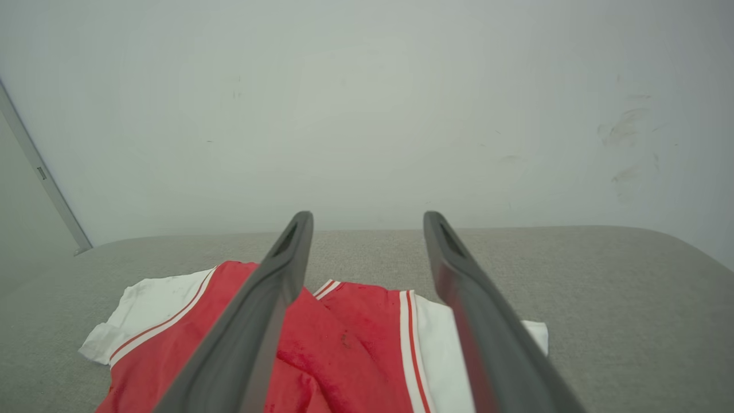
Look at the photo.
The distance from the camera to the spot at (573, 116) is 48.8 cm.
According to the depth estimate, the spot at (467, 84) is 50.2 cm from the camera.
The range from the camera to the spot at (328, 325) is 25.4 cm.
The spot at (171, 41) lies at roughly 56.6 cm from the camera.
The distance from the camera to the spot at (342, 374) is 21.4 cm.
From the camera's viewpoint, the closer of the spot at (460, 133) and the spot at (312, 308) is the spot at (312, 308).
